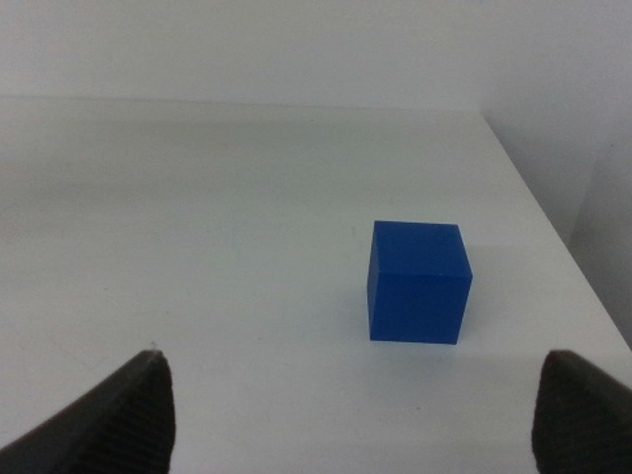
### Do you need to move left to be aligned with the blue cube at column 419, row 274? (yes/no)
No

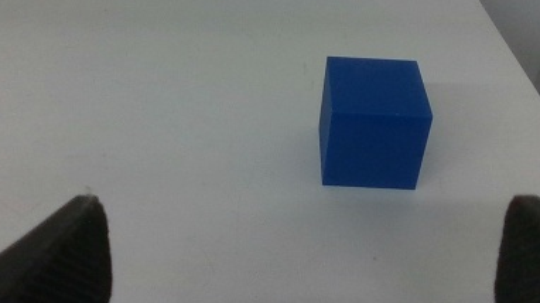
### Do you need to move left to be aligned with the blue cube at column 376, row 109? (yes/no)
No

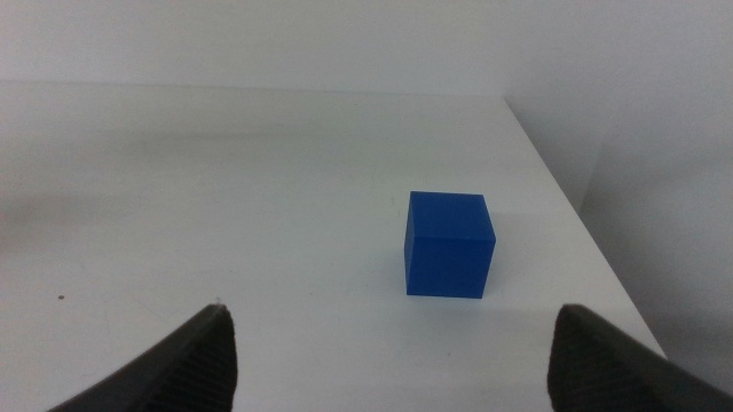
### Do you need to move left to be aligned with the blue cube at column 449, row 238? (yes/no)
No

